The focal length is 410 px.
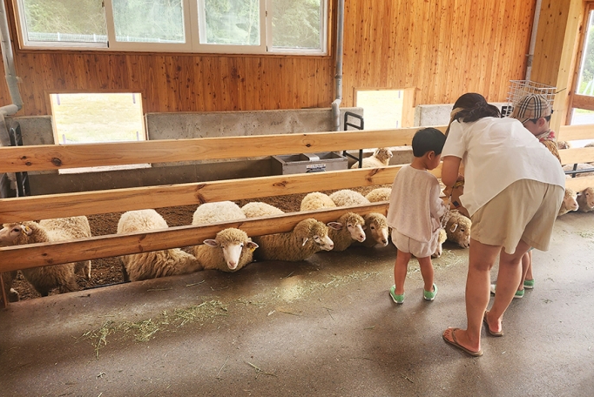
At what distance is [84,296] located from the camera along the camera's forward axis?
3.25m

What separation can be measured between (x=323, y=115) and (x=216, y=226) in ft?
17.2

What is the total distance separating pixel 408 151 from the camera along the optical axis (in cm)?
885

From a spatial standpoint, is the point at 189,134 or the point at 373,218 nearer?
the point at 373,218

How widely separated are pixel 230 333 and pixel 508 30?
10.2 m

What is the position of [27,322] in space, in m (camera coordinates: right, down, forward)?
(-1.92, 0.88, 2.90)

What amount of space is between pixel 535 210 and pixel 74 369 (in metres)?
2.81

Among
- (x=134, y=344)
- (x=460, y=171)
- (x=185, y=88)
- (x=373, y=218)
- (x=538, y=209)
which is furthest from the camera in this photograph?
(x=185, y=88)

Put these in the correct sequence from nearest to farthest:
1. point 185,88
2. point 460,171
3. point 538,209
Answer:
point 538,209 → point 460,171 → point 185,88

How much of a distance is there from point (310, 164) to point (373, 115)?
19.6 feet

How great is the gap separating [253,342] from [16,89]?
595 cm

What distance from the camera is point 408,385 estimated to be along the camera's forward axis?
2.34 m

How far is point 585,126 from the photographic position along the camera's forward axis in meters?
5.23

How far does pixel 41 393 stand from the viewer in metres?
2.26

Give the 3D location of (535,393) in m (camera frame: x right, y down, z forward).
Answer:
(1.34, 1.09, 2.29)

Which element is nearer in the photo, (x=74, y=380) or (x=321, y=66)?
(x=74, y=380)

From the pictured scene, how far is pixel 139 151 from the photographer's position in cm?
331

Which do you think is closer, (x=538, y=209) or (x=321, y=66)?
(x=538, y=209)

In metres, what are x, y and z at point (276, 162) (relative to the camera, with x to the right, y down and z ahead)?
(-0.36, -0.64, 7.16)

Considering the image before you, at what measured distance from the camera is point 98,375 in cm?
240

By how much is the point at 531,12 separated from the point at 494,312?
993 cm

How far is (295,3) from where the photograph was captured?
7.82 m

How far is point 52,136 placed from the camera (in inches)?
263
